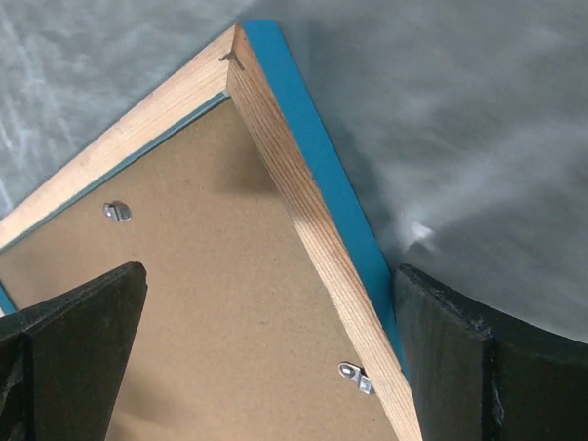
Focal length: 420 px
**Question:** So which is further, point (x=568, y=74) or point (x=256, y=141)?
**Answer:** point (x=256, y=141)

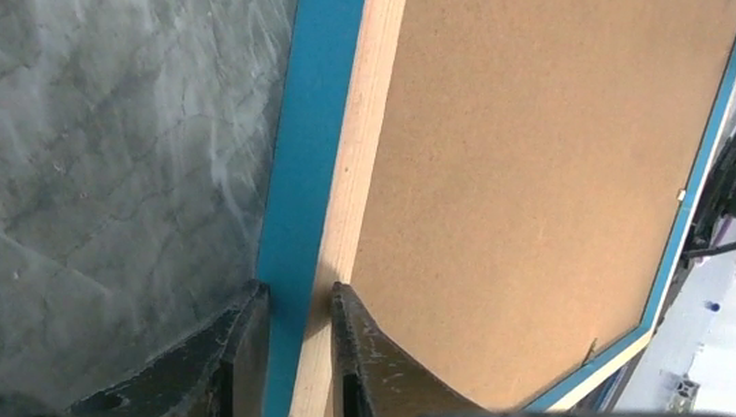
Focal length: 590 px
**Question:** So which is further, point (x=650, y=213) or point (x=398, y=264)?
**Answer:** point (x=650, y=213)

